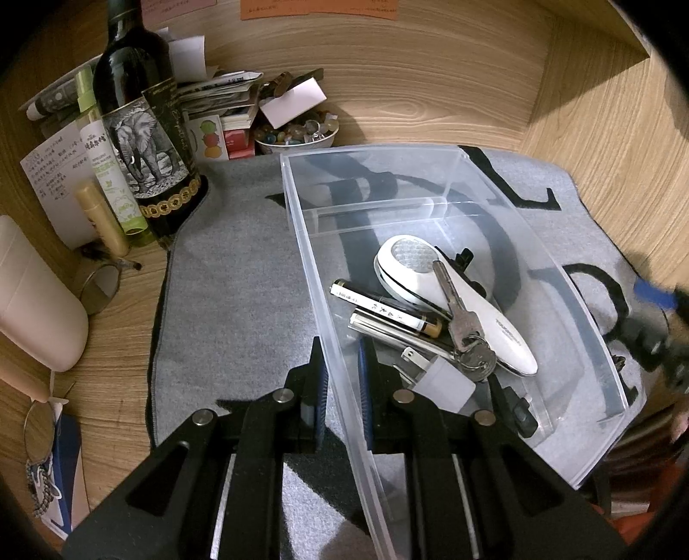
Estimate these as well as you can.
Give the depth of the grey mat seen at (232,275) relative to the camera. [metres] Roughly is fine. 0.20
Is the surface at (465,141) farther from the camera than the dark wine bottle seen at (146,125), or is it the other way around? surface at (465,141)
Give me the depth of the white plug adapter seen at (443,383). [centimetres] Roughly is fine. 12
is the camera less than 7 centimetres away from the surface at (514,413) no
